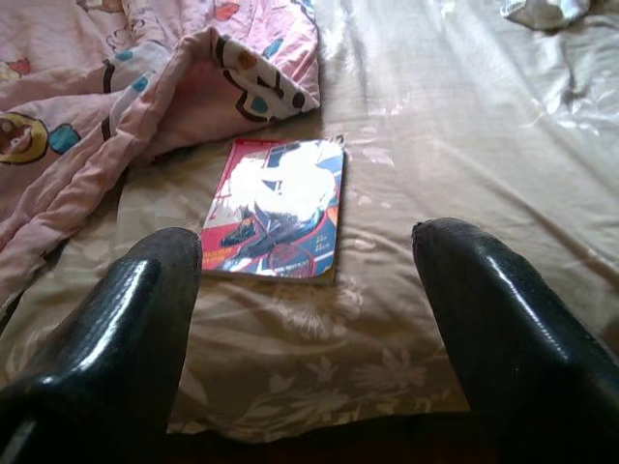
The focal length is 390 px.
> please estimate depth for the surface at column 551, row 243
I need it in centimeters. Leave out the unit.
39.5
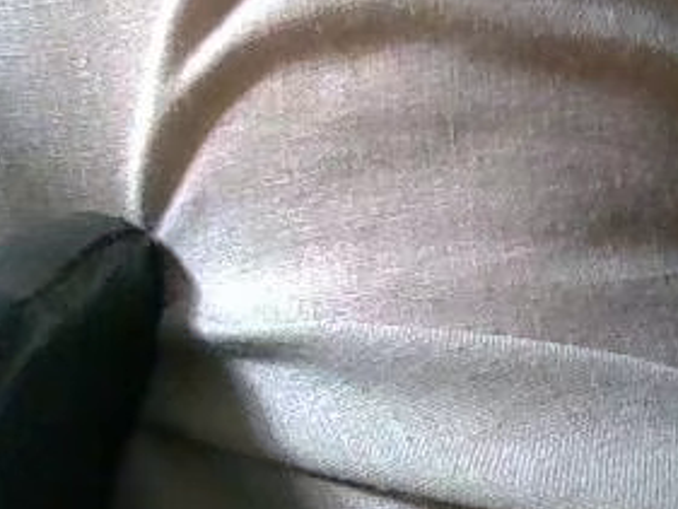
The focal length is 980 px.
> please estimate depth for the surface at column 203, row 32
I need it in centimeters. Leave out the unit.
9.4
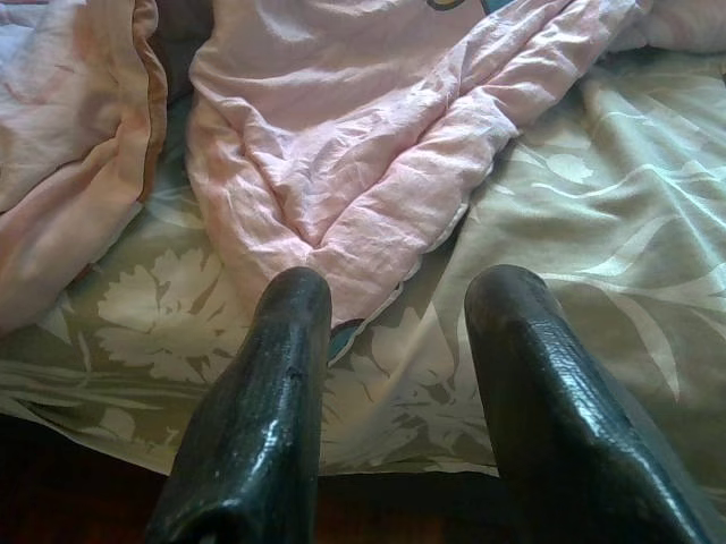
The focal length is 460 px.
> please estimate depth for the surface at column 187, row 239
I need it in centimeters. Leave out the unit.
26.1
